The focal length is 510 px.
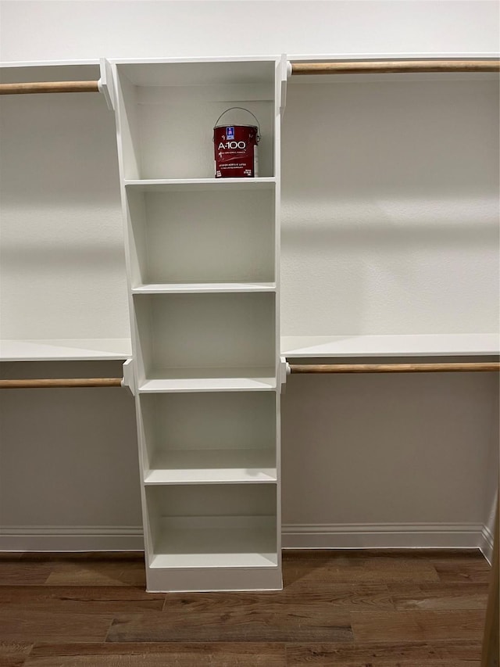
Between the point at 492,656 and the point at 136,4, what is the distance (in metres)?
2.08

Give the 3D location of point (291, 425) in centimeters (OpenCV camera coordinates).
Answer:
(16, 37, 204)

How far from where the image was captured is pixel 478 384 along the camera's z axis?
201 cm

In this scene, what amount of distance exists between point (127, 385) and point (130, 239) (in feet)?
1.59

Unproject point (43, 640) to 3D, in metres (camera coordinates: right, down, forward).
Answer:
(-0.68, 1.01, 1.69)

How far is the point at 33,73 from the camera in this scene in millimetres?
1623

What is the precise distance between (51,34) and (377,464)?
201cm

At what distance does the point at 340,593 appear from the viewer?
6.15 feet

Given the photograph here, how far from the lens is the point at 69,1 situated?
1.78 meters

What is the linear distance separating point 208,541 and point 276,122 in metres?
1.55

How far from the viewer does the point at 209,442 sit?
2059 millimetres

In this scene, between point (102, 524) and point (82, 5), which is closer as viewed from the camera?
point (82, 5)

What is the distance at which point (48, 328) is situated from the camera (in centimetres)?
199

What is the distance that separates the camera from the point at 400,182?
188 centimetres

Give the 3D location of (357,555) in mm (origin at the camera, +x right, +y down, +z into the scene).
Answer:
(436, 900, 2080)

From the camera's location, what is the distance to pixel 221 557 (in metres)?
1.92

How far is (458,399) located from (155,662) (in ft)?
4.65

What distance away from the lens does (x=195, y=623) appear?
175 cm

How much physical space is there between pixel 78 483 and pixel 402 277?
153 centimetres
